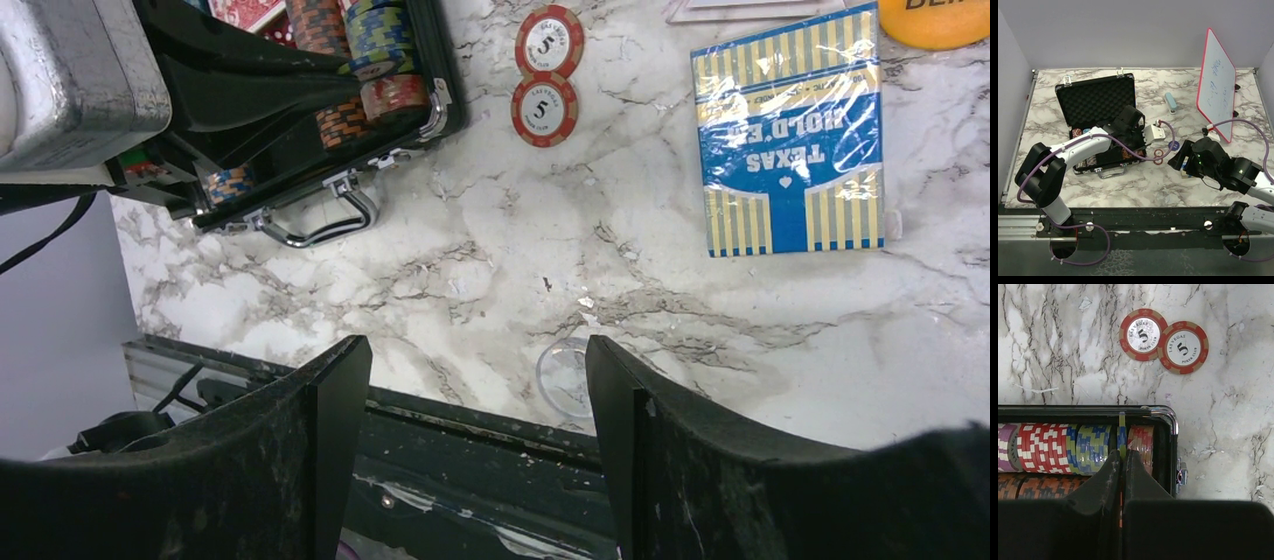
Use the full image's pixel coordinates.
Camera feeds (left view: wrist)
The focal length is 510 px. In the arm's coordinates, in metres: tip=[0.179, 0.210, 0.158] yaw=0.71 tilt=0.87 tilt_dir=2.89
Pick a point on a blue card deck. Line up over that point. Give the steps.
Blue card deck: pixel (794, 135)
Going straight down, the gripper lands at: (643, 272)
Offset right in the image ~ 0.065 m
Offset up in the image ~ 0.065 m
Image right, in the arm's axes = (cos(yaw), sin(yaw)) = (cos(0.71), sin(0.71)) = (0.758, 0.652)
Image up, in the arm's axes = (-sin(yaw), cos(yaw)) = (-0.652, 0.758)
Move = offset right * image right + offset up * image up = 0.065 * (0.758, 0.652) + 0.065 * (-0.652, 0.758) = (0.007, 0.092) m
Goal = tip + move = (0.179, 0.210) + (0.007, 0.092) = (0.186, 0.302) m
Distance to move = sqrt(0.007**2 + 0.092**2) = 0.092 m
Already lined up (within 0.02 m)? 0.092 >= 0.02, so no
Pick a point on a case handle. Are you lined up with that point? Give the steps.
Case handle: pixel (317, 228)
Going straight down, the gripper lands at: (643, 272)
Offset right in the image ~ -0.263 m
Offset up in the image ~ 0.012 m
Image right, in the arm's axes = (cos(yaw), sin(yaw)) = (cos(0.71), sin(0.71)) = (0.758, 0.652)
Image up, in the arm's axes = (-sin(yaw), cos(yaw)) = (-0.652, 0.758)
Move = offset right * image right + offset up * image up = -0.263 * (0.758, 0.652) + 0.012 * (-0.652, 0.758) = (-0.207, -0.162) m
Goal = tip + move = (0.179, 0.210) + (-0.207, -0.162) = (-0.028, 0.048) m
Distance to move = sqrt((-0.207)**2 + (-0.162)**2) = 0.263 m
Lined up (within 0.02 m)? 0.263 >= 0.02, so no
